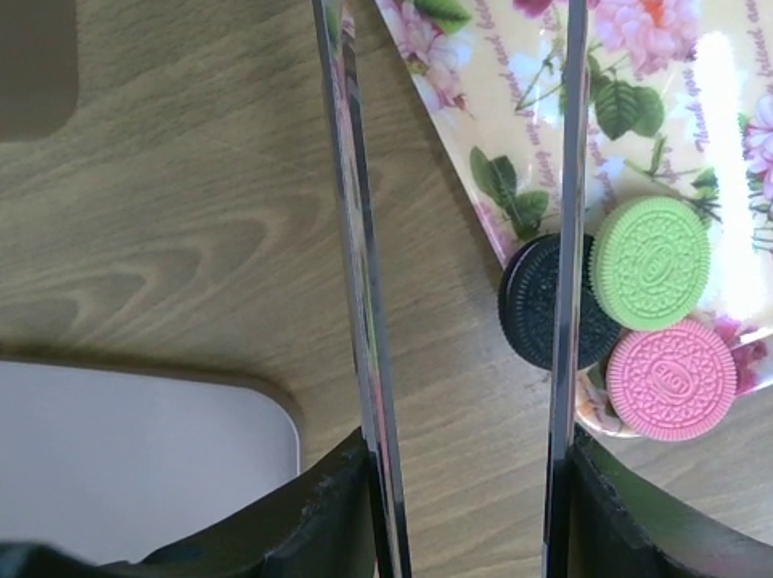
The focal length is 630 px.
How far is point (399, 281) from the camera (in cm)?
22.7
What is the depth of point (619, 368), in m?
0.225
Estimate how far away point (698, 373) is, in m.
0.222
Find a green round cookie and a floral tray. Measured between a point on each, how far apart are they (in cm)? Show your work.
Green round cookie: at (651, 252), depth: about 20.4 cm
Floral tray: at (744, 87), depth: about 20.0 cm
Offset in the image plane: about 6.0 cm
Depth offset = 20.4 - 20.0 = 0.4 cm
Distance = sqrt(offset in the image plane^2 + depth offset^2) = sqrt(6.0^2 + 0.4^2) = 6.0 cm
